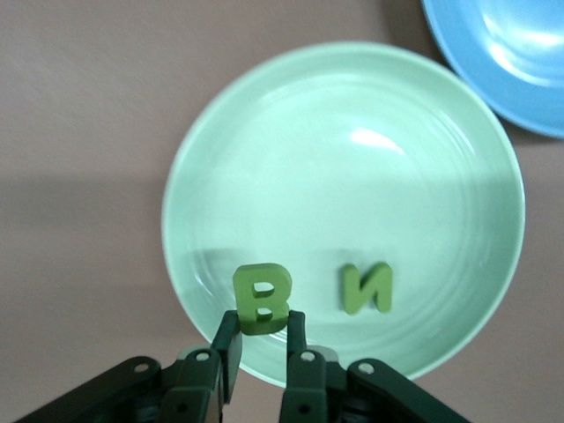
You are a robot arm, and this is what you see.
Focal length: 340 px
* **the small green letter near (263, 285) width (real) (meters):** 0.02
* **far object the blue plate near (502, 44) vs the small green letter near (263, 285):** blue plate
